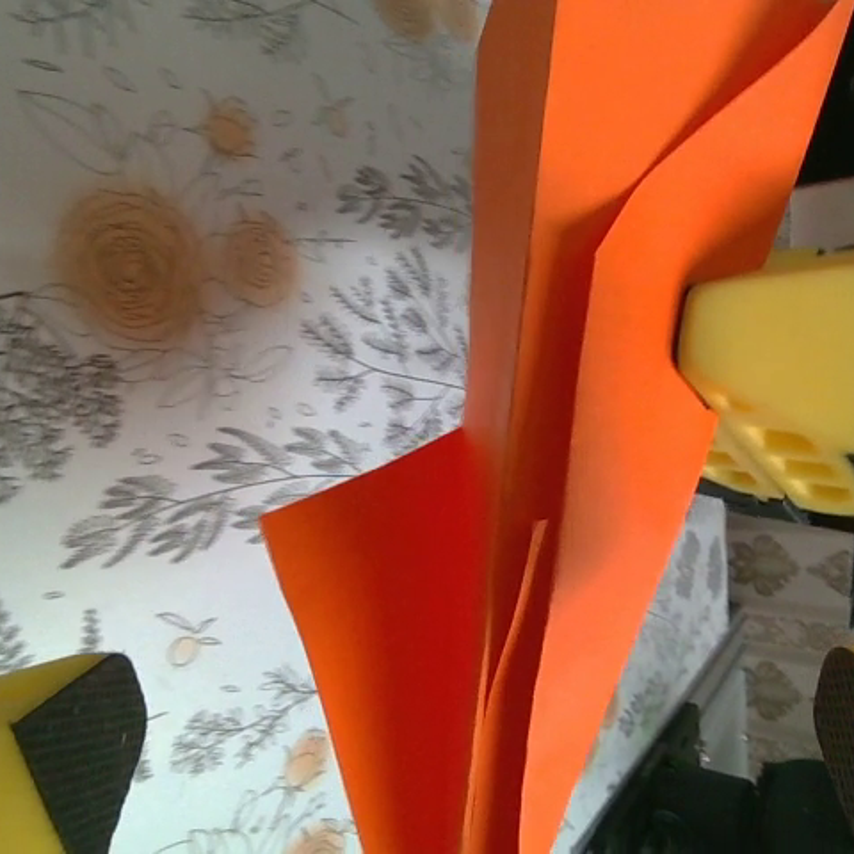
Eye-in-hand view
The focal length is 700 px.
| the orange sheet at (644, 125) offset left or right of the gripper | Right 25 millimetres |
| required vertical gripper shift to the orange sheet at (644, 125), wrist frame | Up 68 millimetres |
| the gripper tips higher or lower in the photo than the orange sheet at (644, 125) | Lower |
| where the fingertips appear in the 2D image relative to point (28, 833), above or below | Above |
